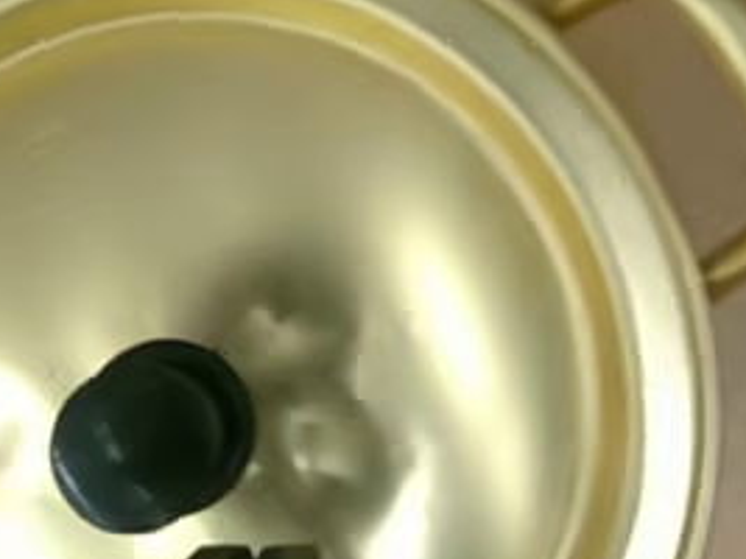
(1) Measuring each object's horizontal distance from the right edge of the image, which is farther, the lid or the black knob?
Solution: The black knob.
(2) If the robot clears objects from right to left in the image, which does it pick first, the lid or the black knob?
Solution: The lid.
